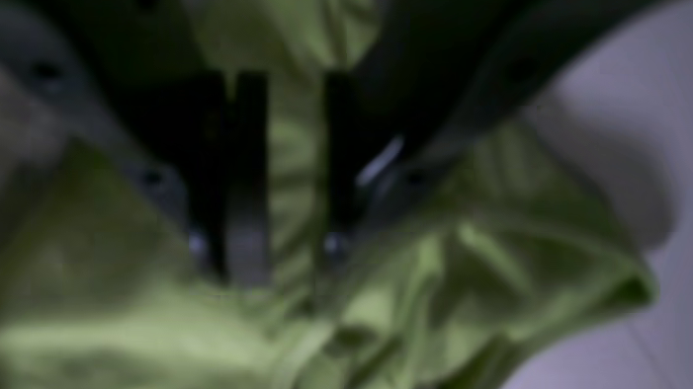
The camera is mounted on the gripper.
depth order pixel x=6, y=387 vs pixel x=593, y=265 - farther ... pixel x=593, y=265
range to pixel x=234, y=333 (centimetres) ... 19.9
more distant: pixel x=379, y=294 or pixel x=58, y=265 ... pixel x=379, y=294
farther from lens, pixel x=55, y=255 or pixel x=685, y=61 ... pixel x=685, y=61
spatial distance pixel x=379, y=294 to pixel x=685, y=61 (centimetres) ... 17.3
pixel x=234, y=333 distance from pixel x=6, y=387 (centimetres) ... 8.3
